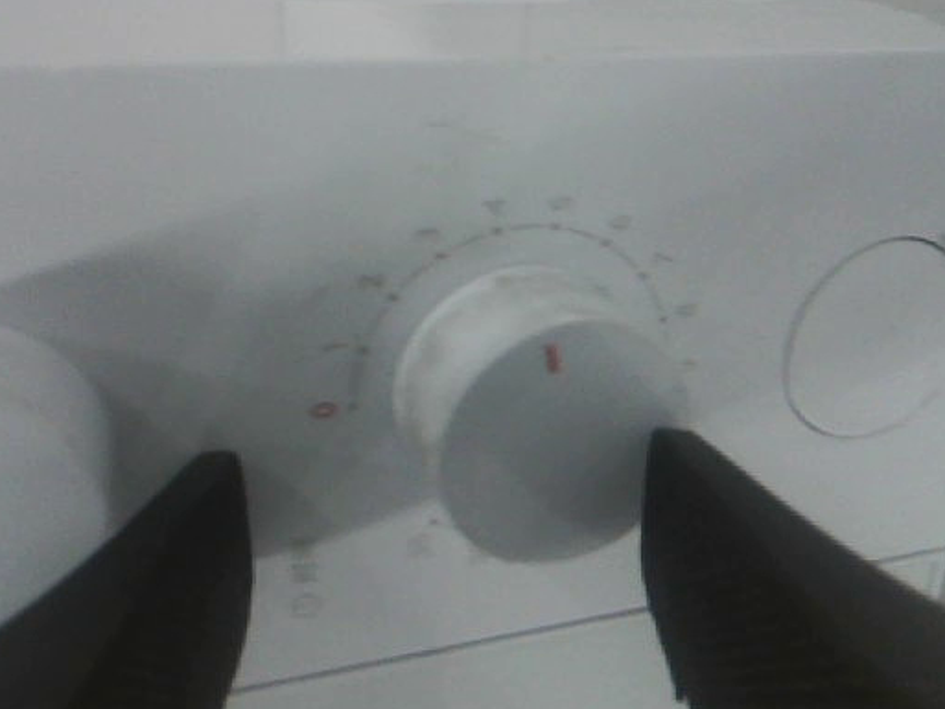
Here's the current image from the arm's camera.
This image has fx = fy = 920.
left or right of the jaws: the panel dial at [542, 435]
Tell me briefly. From the hand's current position, the panel dial at [542, 435] is to the right.
